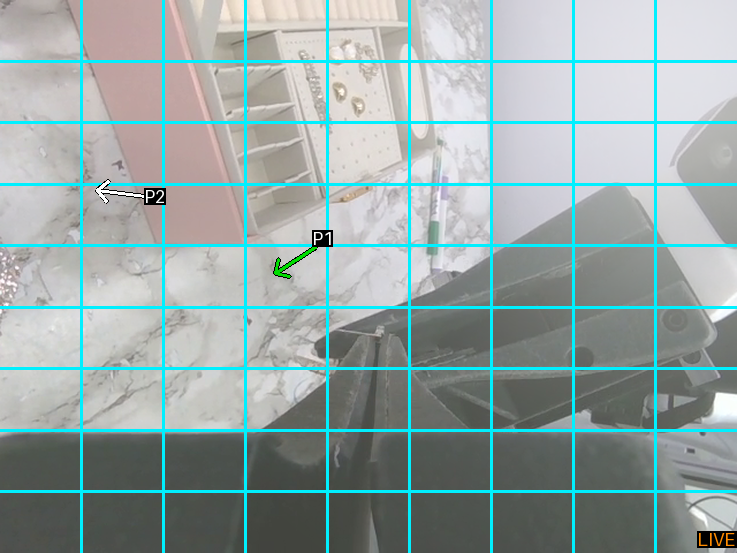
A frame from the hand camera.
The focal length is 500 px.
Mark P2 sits twenty-eight centimetres from the camera.
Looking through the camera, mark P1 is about forty centimetres away.
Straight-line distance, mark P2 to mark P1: fifteen centimetres.
